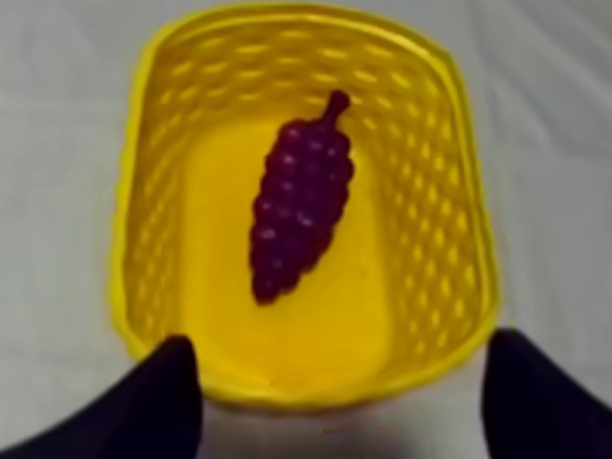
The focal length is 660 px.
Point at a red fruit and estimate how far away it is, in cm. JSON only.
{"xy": [305, 185], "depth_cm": 36.2}
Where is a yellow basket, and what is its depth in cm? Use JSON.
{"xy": [382, 320], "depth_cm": 39.5}
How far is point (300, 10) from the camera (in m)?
0.356
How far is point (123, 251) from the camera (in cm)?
26.8
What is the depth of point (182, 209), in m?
0.392
